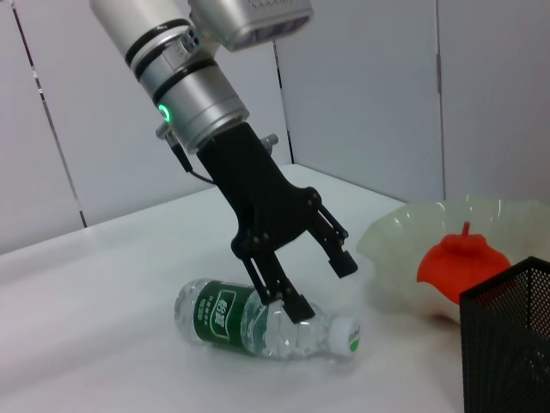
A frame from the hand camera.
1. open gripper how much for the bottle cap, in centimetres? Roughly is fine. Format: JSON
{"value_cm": 3}
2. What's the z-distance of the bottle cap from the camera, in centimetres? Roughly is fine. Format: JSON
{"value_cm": 43}
